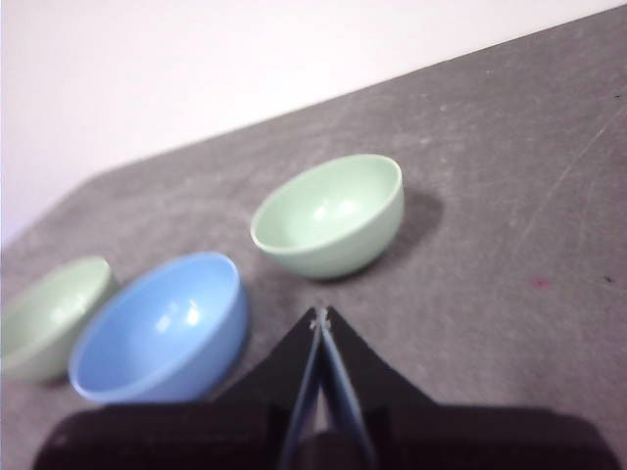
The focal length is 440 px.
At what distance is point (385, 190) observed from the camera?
0.39 meters

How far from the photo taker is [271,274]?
421mm

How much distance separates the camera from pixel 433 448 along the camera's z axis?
0.175ft

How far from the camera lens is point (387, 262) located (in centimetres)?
36.3

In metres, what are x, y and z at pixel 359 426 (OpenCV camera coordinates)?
(0.007, 0.033, 0.077)

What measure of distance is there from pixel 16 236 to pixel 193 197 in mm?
492

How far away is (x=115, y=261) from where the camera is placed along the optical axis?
0.59 m

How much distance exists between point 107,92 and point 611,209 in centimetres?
90.8

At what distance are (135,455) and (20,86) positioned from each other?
3.675 feet

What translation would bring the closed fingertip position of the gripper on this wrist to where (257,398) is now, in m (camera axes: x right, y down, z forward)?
(-0.012, 0.004, -0.053)

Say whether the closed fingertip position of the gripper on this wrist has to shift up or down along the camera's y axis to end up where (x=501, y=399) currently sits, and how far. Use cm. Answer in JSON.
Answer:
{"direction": "down", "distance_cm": 6.2}

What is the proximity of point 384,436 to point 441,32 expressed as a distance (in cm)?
73.9

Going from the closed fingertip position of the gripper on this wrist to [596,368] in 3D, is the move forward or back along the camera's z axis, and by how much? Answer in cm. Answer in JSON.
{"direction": "forward", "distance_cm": 9.3}

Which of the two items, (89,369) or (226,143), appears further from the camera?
(226,143)

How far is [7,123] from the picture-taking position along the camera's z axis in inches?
39.21

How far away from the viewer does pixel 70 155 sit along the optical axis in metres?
1.02

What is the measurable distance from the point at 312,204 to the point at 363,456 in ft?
1.20

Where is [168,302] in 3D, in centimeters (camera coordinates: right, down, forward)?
(-13.5, 6.1, 39.1)

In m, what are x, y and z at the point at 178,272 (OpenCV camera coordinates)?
(-0.125, 0.034, 0.388)

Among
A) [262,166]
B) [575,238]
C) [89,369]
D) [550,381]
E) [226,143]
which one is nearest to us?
[550,381]

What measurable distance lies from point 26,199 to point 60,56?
0.36 m

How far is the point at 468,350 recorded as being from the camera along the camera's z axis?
0.27 m

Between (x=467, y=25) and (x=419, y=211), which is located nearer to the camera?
(x=419, y=211)

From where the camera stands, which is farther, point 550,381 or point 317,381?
point 550,381

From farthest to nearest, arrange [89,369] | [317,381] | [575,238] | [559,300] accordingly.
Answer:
[89,369]
[575,238]
[559,300]
[317,381]

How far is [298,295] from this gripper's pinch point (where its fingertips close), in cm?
24.6

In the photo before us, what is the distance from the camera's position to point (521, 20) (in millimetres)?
656
